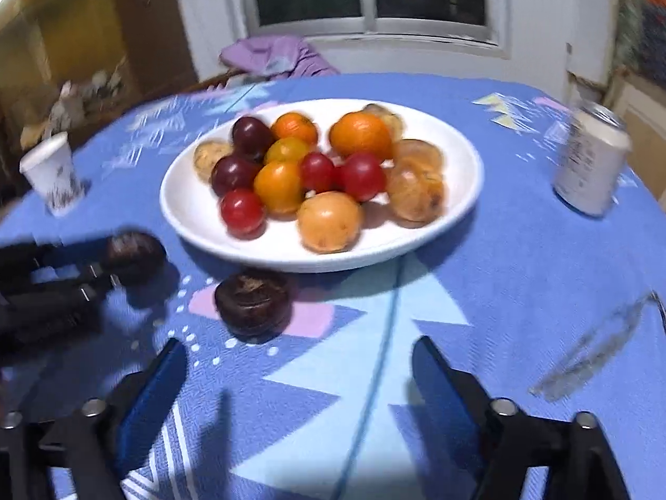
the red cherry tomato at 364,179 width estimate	2.7 cm
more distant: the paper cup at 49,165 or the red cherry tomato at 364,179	the paper cup
